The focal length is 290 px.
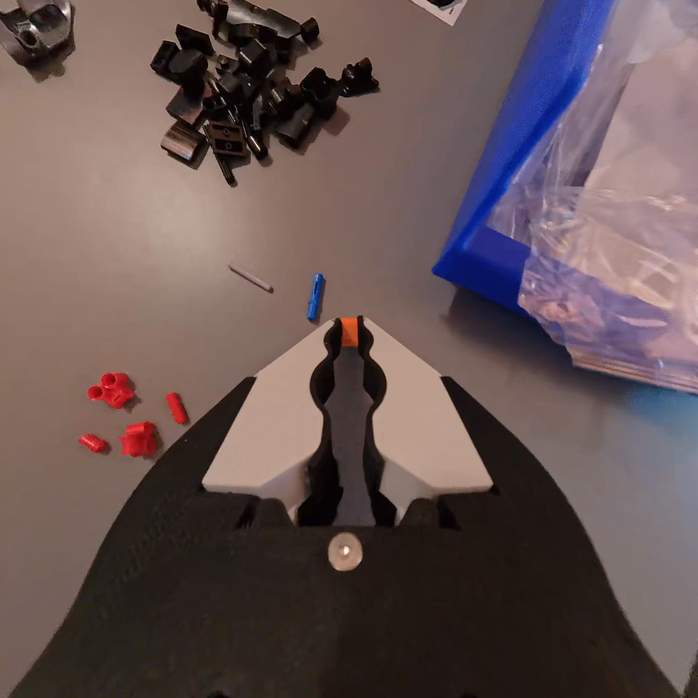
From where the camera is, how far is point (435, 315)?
0.161 metres

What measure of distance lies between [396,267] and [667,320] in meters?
0.107

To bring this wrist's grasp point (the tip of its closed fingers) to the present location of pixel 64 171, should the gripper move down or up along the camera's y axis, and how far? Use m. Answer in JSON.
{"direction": "up", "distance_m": 0.075}

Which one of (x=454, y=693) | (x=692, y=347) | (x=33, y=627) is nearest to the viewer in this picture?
(x=454, y=693)

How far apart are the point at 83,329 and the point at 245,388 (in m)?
0.116

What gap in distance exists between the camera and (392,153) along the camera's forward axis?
0.537ft

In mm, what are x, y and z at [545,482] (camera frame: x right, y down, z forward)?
(43, 29, 65)

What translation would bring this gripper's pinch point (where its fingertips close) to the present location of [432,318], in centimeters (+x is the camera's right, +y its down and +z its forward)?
(4.5, -0.2, 0.8)

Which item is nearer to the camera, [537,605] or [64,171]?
[537,605]

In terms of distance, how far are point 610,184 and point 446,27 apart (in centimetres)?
13.9

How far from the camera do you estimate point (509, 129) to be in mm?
100

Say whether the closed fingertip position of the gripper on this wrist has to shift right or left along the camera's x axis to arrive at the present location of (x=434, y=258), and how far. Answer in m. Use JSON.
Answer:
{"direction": "right", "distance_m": 0.047}

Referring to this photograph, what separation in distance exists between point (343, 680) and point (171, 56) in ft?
0.799

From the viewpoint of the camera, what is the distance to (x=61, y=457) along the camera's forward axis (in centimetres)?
14.0

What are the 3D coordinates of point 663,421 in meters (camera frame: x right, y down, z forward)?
(0.179, 0.042, 0.167)

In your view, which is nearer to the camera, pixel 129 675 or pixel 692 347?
pixel 129 675

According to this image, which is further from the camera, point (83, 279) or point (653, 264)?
point (83, 279)

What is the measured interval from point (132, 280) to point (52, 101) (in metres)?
0.100

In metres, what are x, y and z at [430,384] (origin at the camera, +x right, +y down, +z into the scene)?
(0.026, 0.011, 0.092)

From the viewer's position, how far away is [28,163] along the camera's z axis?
0.146 m

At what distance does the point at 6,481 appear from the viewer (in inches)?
5.41

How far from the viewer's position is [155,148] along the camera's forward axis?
15.3 cm

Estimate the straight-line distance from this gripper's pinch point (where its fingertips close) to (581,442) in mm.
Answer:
145

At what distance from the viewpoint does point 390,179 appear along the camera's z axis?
0.534 ft

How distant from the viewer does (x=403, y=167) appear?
0.538 feet

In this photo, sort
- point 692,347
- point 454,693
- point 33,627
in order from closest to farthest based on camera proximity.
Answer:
1. point 454,693
2. point 692,347
3. point 33,627

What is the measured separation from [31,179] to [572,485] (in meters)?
0.323
